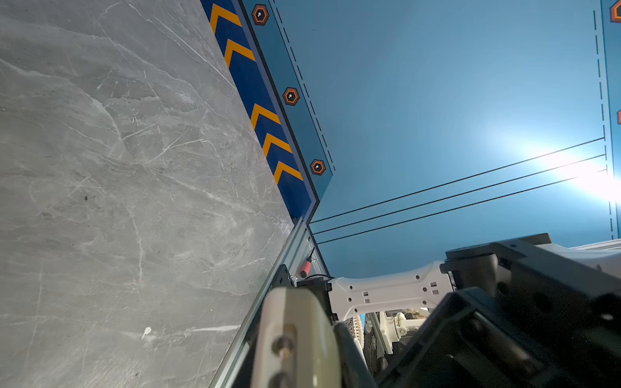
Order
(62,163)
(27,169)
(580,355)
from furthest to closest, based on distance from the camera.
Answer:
(62,163), (27,169), (580,355)

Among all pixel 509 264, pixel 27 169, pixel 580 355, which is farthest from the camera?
pixel 27 169

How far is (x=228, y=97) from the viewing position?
600 mm

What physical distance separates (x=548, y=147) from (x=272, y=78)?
2.260 feet

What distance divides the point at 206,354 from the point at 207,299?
7.0 cm

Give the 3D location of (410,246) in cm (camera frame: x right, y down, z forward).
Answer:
(29.4, 14.6, 78.6)

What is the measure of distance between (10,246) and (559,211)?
0.99 meters

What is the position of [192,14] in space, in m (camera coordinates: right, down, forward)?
(-0.256, -0.365, 0.553)

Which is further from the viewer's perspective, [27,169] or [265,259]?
[265,259]

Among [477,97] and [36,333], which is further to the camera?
[477,97]

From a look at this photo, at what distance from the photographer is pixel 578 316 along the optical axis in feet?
0.30

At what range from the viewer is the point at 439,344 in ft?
0.39

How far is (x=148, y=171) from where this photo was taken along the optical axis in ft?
1.17

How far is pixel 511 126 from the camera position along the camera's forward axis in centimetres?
62.5

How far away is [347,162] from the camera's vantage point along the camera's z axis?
2.415 ft

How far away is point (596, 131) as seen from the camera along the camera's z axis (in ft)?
1.96

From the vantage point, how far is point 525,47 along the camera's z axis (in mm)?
568

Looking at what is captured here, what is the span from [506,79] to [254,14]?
0.61 metres

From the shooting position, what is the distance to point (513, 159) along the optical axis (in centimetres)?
64.9

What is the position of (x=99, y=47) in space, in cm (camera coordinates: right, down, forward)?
(-28.0, -18.2, 33.3)

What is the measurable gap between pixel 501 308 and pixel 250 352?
0.382ft

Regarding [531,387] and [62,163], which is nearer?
[531,387]

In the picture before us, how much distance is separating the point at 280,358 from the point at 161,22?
57.4 cm
